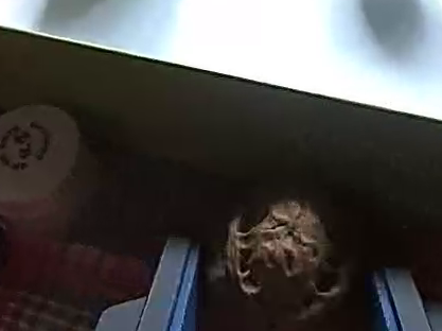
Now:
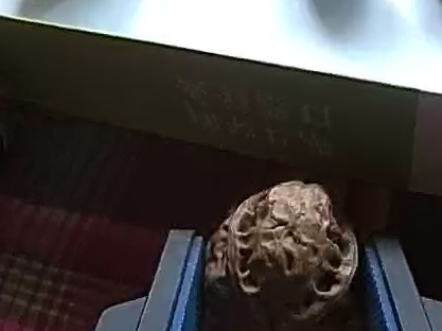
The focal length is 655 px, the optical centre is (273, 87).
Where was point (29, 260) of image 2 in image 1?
[59, 303]
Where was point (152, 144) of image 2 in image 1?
[195, 175]
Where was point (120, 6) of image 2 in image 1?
[152, 19]
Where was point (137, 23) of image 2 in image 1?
[172, 40]
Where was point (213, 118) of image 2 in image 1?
[269, 152]
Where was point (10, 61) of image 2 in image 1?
[32, 77]
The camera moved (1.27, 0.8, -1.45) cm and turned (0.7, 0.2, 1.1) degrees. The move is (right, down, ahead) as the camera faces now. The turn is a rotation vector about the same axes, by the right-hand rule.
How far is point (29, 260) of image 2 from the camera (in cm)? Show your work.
In image 1: (59, 303)
Lens distortion: too large to triangulate
Depth: about 14.4 cm
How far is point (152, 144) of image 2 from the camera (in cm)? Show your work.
In image 1: (195, 175)
Lens distortion: small
Without the rotation = (195, 175) rotated by (-0.7, -0.2, -1.1) degrees = (194, 185)
Shift in x = 194 - 152 = 42 px
Pixels from centre = 194 - 273 = -79 px
Depth = (focal length * move right - pixels from centre * move ahead) / shift = (655 * 1.27 - (-79) * (-1.45)) / 42 = (831.85 - 114.55) / 42 = 717.3 / 42 = 17.1 cm
